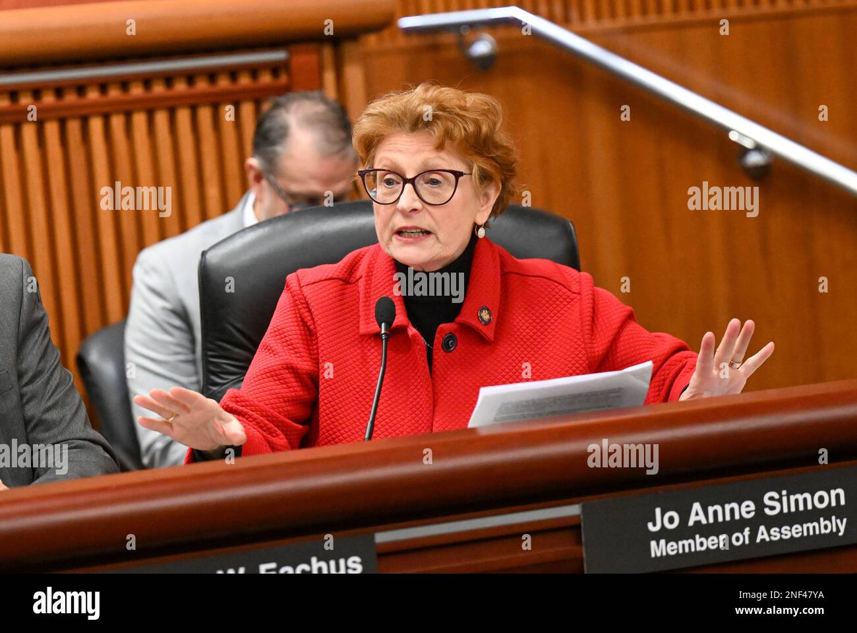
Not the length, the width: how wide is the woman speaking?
Measured across, the woman speaking comes to 0.48 metres.
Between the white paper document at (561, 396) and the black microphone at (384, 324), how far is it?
From the black microphone at (384, 324) to the white paper document at (561, 396) it is 0.41 metres.
